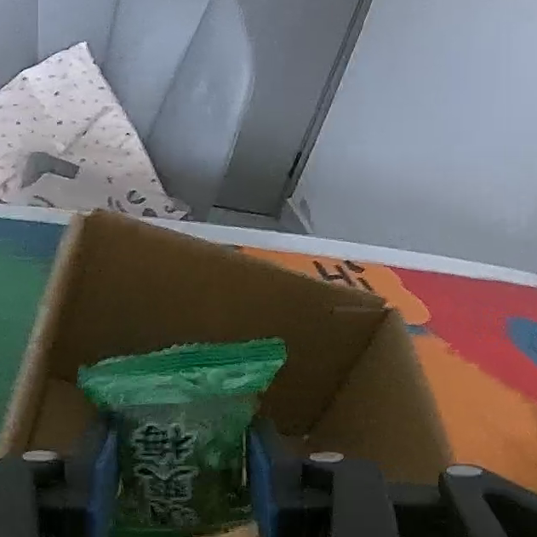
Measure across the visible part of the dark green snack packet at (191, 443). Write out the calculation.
True size: about 4.6 cm
Opposite edges: (179, 345), (203, 536)
Size in the image = sqrt((203 - 179)^2 + (536 - 345)^2) = 193 px
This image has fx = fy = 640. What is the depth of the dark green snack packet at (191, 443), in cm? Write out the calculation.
Depth = focal length * true size / size in the image = 640 * 4.6 / 193 = 15.3 cm
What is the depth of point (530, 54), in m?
1.25
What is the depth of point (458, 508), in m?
0.08
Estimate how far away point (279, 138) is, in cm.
212.8
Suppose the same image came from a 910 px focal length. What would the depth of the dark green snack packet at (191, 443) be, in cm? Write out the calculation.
Depth = focal length * true size / size in the image = 910 * 4.6 / 193 = 21.7 cm
